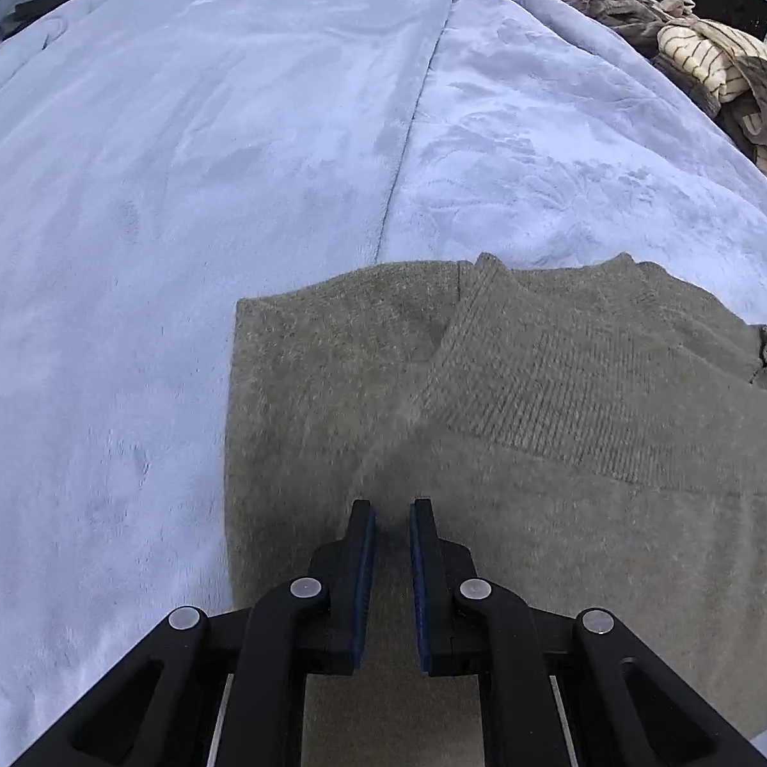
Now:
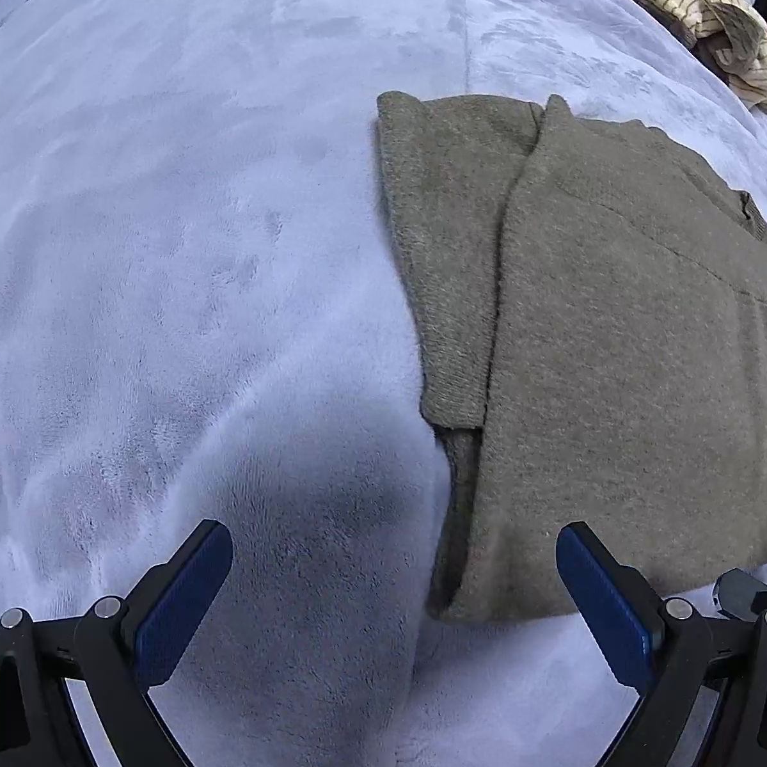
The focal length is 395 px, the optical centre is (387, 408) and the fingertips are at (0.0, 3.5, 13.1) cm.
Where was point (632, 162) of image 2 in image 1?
[594, 346]
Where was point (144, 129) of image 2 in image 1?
[40, 326]
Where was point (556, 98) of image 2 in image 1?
[484, 262]
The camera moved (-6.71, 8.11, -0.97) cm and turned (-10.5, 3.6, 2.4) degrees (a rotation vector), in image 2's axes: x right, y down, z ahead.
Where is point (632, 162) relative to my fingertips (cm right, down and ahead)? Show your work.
In image 1: (594, 346)
Lens distortion: too large to triangulate
Depth by eye ≈ 18.9 cm
Right of the camera ≈ 16.6 cm
Down from the camera ≈ -16.6 cm
Offset = (right, down, depth) - fingertips = (16.6, -16.6, 18.9) - (0.0, 3.5, 13.1) = (16.6, -20.1, 5.8) cm
Would closing now pinch that exact spot? no
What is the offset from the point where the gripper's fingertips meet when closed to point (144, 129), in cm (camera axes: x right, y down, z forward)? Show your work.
In image 1: (40, 326)
Lens distortion: too large to triangulate
Depth by eye ≈ 13.7 cm
Right of the camera ≈ -12.7 cm
Down from the camera ≈ -14.6 cm
Offset = (right, down, depth) - fingertips = (-12.7, -14.6, 13.7) - (0.0, 3.5, 13.1) = (-12.7, -18.1, 0.6) cm
Would closing now pinch that exact spot? no
